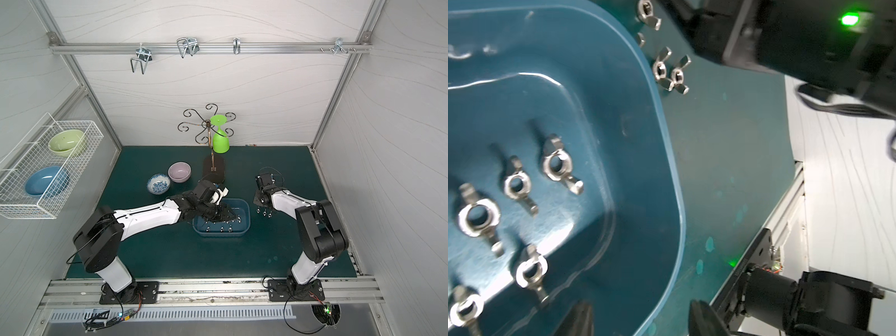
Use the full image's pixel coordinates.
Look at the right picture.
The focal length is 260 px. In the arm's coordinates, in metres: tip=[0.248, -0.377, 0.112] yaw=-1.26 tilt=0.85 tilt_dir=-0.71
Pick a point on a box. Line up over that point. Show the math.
Box: pixel (676, 201)
Spot straight below the gripper: (538, 250)
Gap right in the image ≈ 0.064 m
Gap up in the image ≈ 0.028 m
Image right, in the arm's axes = (cos(yaw), sin(yaw)) = (cos(-1.26), sin(-1.26)) = (0.306, -0.952)
Image up, in the arm's axes = (-sin(yaw), cos(yaw)) = (0.952, 0.306)
Move = gap right * image right + gap up * image up = 0.064 * (0.306, -0.952) + 0.028 * (0.952, 0.306) = (0.046, -0.052) m
Goal = tip + move = (0.248, -0.377) + (0.046, -0.052) = (0.294, -0.429) m
Length of the move = sqrt(0.046^2 + (-0.052)^2) = 0.069 m
Lined up before the move (within 0.02 m)? 0.069 >= 0.02, so no
